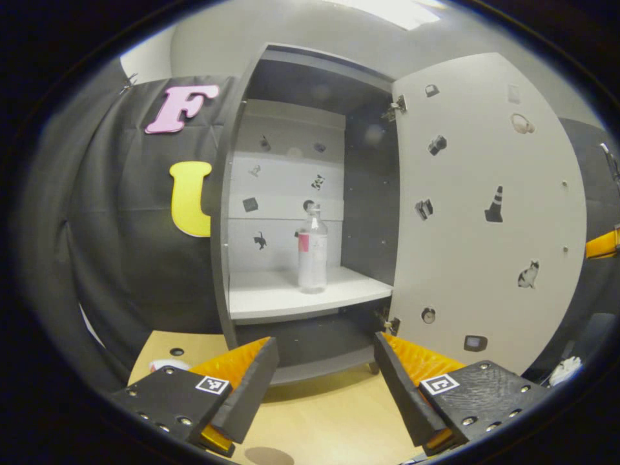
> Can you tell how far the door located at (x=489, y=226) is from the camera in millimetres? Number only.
229
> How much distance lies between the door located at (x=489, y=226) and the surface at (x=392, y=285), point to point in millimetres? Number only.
281
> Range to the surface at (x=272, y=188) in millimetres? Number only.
608
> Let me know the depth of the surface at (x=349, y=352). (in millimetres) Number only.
434
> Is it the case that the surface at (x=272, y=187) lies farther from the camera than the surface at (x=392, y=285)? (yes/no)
yes
